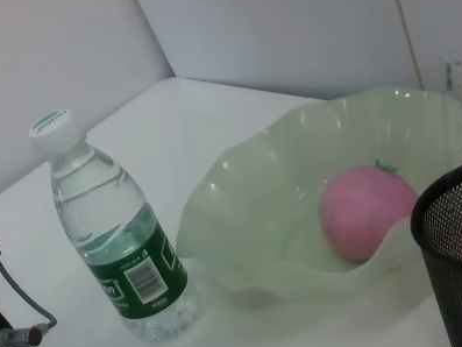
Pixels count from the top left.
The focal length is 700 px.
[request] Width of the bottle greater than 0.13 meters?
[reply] Nope
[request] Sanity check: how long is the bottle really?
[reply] The longest visible dimension of the bottle is 0.178 meters.
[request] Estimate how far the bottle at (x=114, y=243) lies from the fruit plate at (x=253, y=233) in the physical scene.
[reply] The real-world distance between the fruit plate and the bottle is approximately 0.131 meters.
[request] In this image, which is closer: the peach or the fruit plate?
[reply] Comparing the peach with the fruit plate, the nearer to the camera is the peach.
